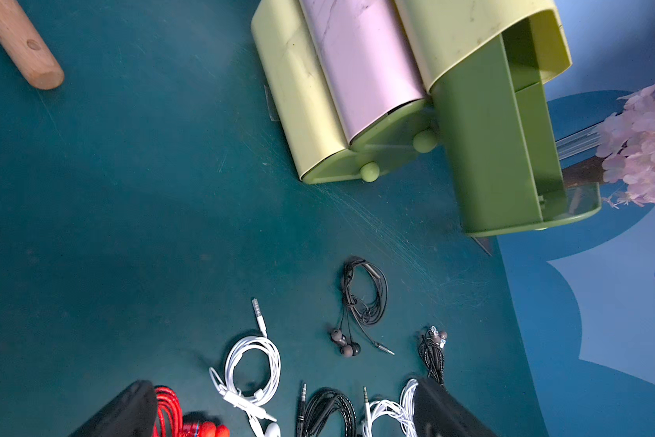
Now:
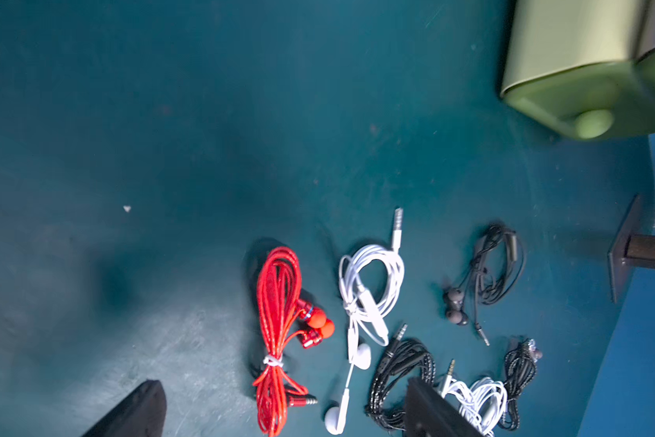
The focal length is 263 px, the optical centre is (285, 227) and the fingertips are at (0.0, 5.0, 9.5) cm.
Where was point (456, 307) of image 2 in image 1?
[344, 343]
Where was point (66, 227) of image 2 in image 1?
out of view
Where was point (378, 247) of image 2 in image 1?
[245, 339]
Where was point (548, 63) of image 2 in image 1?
[311, 159]
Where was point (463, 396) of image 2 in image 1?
[394, 410]
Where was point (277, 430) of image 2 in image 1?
out of view
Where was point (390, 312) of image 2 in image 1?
[276, 389]
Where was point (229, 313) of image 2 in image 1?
out of view
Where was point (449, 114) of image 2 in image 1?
[267, 212]
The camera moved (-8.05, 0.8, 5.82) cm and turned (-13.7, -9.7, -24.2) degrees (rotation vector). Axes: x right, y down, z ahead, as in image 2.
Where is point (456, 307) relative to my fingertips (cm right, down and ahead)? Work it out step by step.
Match in image 1: (344, 343)
Lens distortion: small
Corrected for the turn = (344, 343) rotated by (13.7, 9.7, 24.2) degrees = (346, 300)
Shift in x = 346 − 456 = -110 px
Pixels from centre = 346 − 285 = 61 px
Depth = (focal length × move right − pixels from centre × move ahead) ÷ shift = (263 × (-8.05) − 61 × 5.82) ÷ (-110) = (-2117.15 − 355.02) ÷ (-110) = -2472.17 ÷ (-110) = 22.5 cm
Right of the camera ≈ 14.7 cm
Down from the camera ≈ 6.4 cm
From the fingertips = (right, down, depth) − fingertips = (14.7, 6.4, 22.5) − (0.0, 5.0, 9.5) = (14.7, 1.4, 13.0) cm
If I closed now, would that point be between the fingertips? no
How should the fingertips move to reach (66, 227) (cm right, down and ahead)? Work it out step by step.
Match in image 1: out of view, so can't triangulate
Depth ≈ 10.6 cm
Right of the camera = (x − centre x) × depth ÷ focal length = (66 − 285) × 10.6 ÷ 263 = -8.8 cm
Down from the camera = (y − centre y) × depth ÷ focal length = (227 − 227) × 10.6 ÷ 263 = 0.0 cm
From the fingertips = (right, down, depth) − fingertips = (-8.8, 0.0, 10.6) − (0.0, 5.0, 9.5) = (-8.8, -5.0, 1.1) cm
If I closed now, would that point be between the fingertips? no
